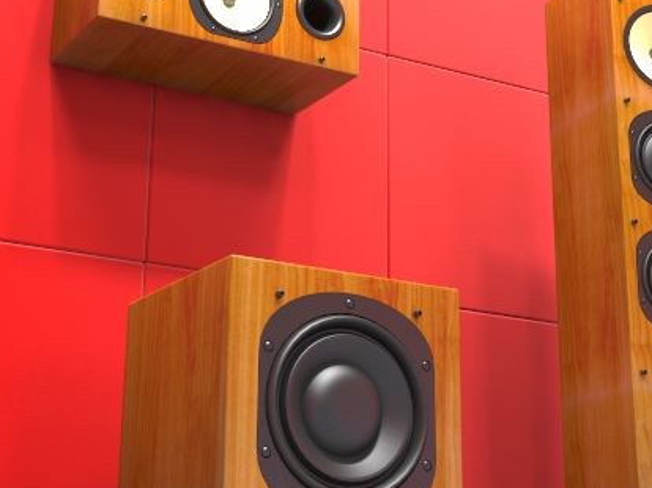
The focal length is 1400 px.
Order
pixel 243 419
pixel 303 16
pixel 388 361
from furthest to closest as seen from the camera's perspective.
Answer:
pixel 303 16, pixel 388 361, pixel 243 419

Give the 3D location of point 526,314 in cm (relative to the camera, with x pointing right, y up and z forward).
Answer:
(40, -14, 283)

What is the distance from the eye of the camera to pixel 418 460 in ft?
6.19

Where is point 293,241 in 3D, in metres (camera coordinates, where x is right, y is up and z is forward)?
(-0.06, 0.00, 2.59)

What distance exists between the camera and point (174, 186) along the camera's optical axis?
8.15ft

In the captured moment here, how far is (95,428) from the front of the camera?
7.58 ft

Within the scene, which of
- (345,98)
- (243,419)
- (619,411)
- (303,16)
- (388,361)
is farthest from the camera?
(345,98)

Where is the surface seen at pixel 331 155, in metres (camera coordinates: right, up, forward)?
(0.01, 0.17, 2.67)

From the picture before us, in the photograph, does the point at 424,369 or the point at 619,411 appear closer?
the point at 424,369

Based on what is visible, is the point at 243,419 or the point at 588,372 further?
the point at 588,372

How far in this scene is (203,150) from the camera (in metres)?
2.53

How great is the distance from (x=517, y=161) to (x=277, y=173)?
0.58 metres

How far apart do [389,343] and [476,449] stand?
0.85m

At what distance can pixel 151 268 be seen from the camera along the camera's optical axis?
7.96ft

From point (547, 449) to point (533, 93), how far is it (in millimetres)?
748

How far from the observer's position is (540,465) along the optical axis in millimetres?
2760

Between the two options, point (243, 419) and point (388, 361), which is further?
point (388, 361)

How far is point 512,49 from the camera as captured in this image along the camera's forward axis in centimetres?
297

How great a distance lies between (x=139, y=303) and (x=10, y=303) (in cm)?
33

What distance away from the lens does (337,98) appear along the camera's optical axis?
8.89 ft

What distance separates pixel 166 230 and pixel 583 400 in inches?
30.5

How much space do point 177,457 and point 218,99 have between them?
0.89 metres

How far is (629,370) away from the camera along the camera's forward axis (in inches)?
88.9
